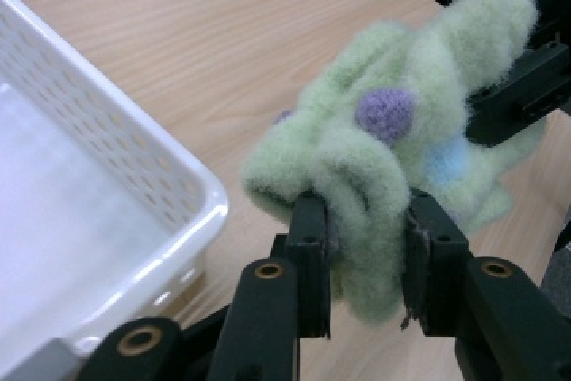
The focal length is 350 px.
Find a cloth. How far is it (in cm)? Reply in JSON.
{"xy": [389, 159], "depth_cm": 8.5}
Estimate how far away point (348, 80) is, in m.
0.109
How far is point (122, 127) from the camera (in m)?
0.146
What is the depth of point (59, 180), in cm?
19.5
